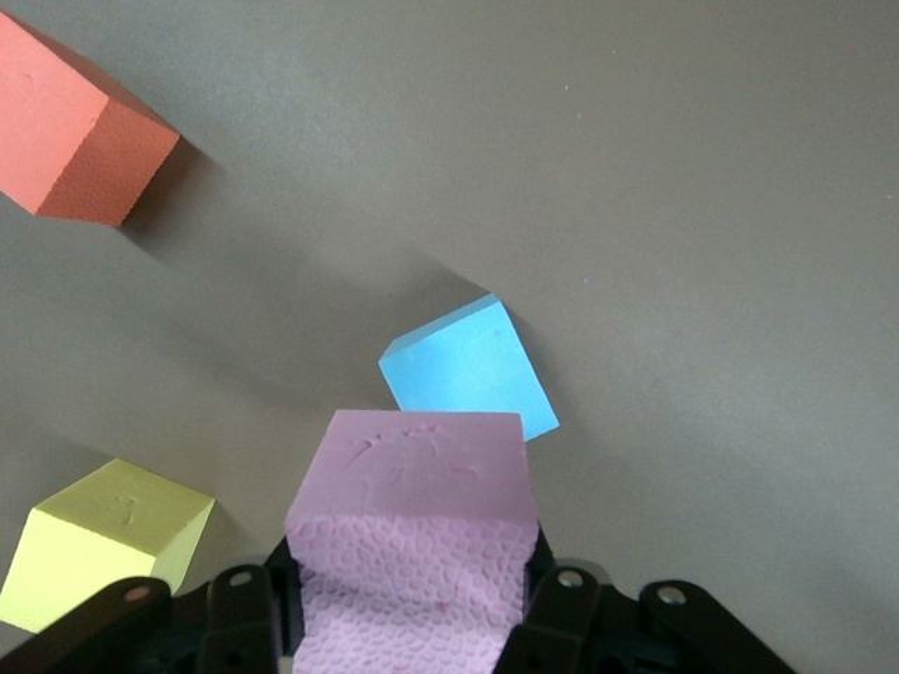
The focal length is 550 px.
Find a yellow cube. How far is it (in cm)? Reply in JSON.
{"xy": [122, 523], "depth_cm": 25.9}
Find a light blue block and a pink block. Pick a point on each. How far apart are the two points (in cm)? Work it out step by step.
Light blue block: pixel (464, 361), depth ≈ 23.4 cm
Pink block: pixel (413, 513), depth ≈ 12.8 cm
Difference across the image ≈ 3.5 cm
Depth difference = 23.4 - 12.8 = 10.6 cm
Straight-line distance = sqrt(difference across the image^2 + depth difference^2) = sqrt(3.5^2 + 10.6^2) = 11.2 cm
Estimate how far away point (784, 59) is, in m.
0.267
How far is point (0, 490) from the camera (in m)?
0.309
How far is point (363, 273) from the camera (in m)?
0.286
